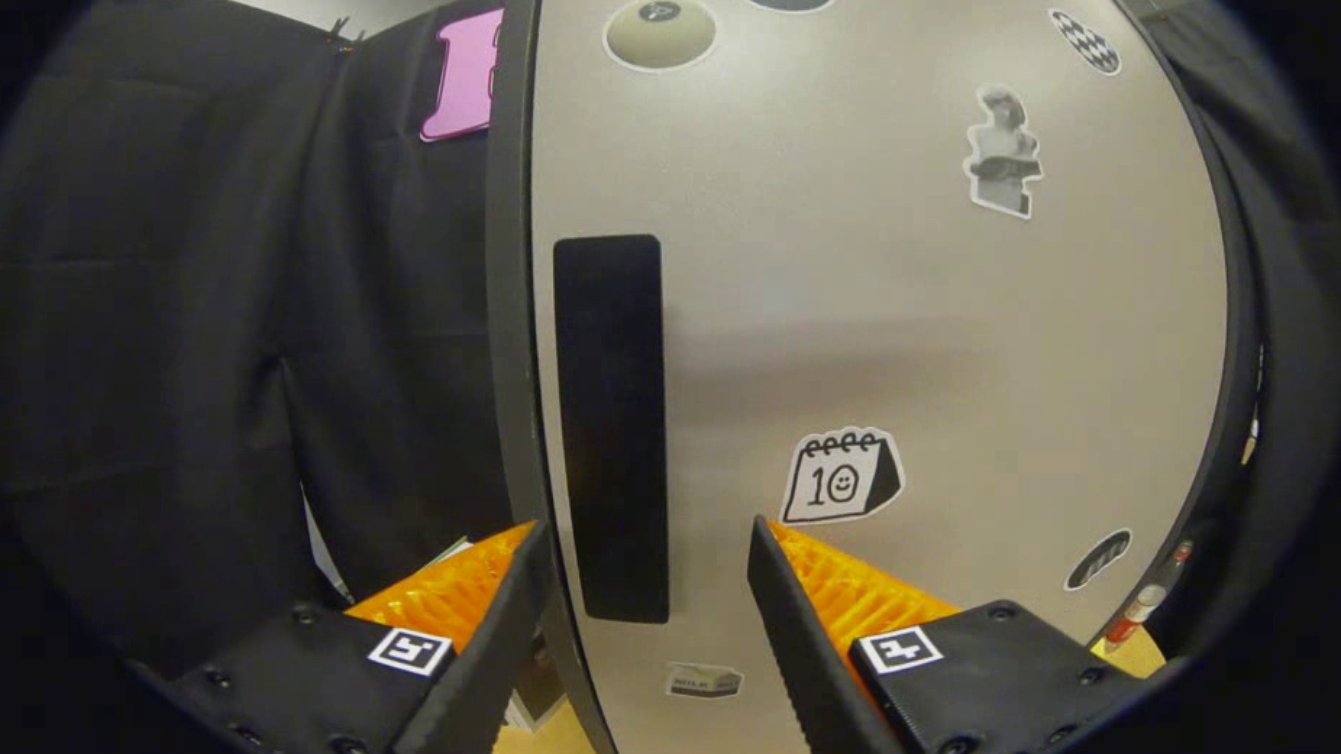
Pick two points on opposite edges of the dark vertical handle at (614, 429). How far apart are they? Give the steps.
Actual size: about 3.7 cm
Edges: (561, 431), (664, 428)
Apparent size = sqrt((664 - 561)^2 + (431 - 428)^2) = 103 px
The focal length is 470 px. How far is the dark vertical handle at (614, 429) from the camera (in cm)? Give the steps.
Distance from the camera = focal length * actual size / apparent size = 470 * 3.7 / 103 = 16.9 cm
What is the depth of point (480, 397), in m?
0.654
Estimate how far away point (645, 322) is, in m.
0.156
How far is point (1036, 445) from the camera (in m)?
0.146
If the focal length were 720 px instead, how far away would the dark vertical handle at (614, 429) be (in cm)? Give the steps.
Distance from the camera = focal length * actual size / apparent size = 720 * 3.7 / 103 = 25.9 cm
